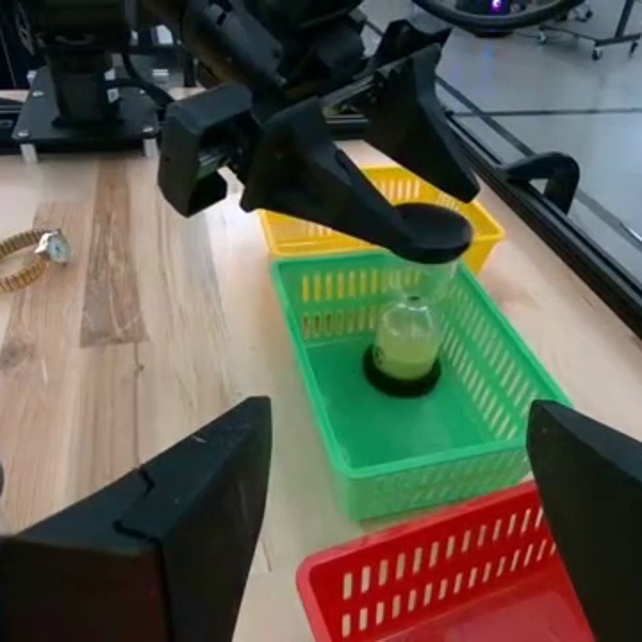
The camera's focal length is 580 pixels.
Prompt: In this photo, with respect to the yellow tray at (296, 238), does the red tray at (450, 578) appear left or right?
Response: right

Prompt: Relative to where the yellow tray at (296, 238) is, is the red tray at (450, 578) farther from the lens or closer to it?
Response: closer

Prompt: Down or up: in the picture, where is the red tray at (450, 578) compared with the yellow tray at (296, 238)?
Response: down

